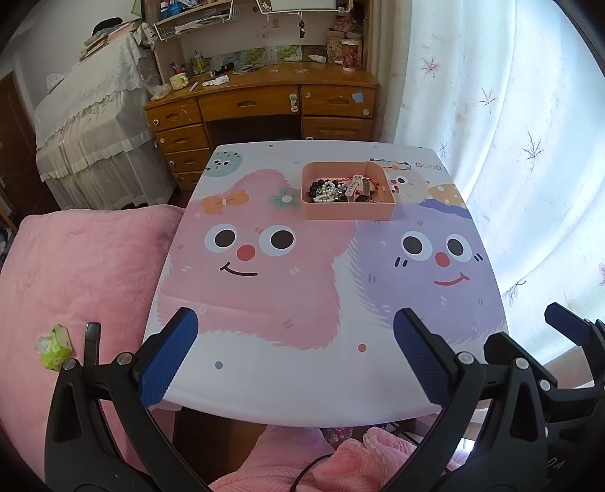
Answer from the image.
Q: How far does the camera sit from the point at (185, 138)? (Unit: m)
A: Roughly 1.093 m
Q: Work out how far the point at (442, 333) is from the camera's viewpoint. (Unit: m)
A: Roughly 0.301 m
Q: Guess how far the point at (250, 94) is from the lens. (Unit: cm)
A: Roughly 90.0 cm
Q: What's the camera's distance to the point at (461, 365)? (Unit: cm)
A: Roughly 5.9 cm
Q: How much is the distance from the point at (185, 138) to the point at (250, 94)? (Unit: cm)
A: Roughly 45.8 cm
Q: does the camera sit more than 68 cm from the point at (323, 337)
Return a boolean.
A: False
